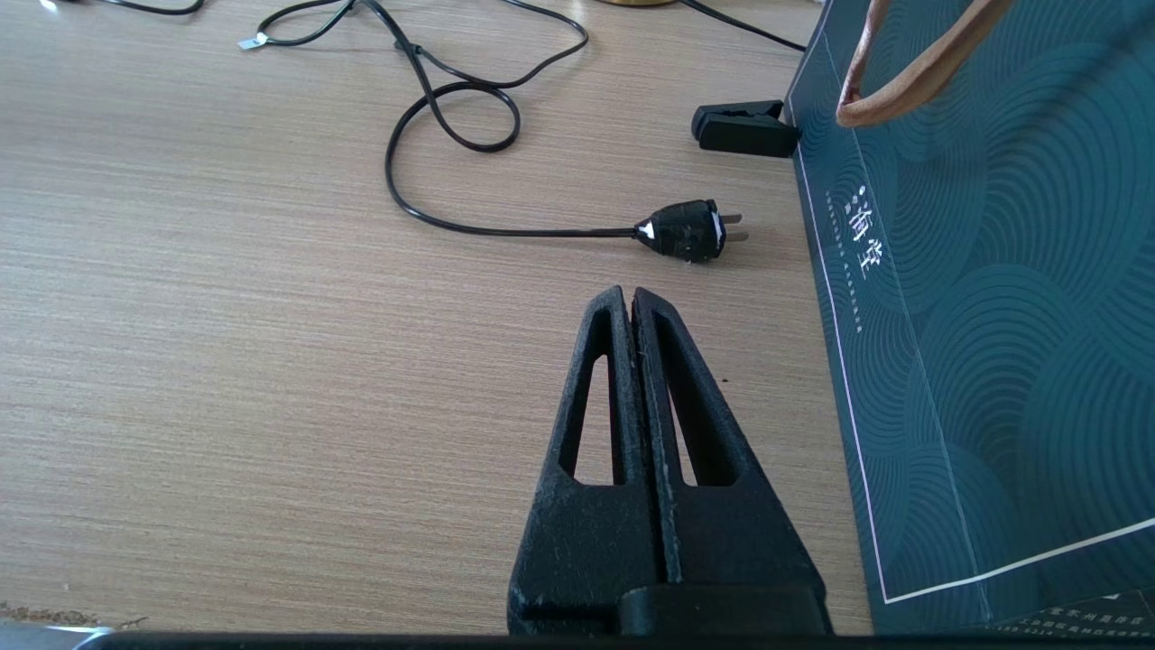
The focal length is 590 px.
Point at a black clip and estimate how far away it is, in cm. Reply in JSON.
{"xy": [744, 128], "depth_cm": 27.4}
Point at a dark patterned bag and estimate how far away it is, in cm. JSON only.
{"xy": [993, 317], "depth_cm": 15.5}
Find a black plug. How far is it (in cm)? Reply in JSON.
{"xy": [686, 229], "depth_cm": 24.2}
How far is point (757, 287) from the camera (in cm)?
24.8
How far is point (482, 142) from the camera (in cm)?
28.7
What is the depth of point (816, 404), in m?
0.222
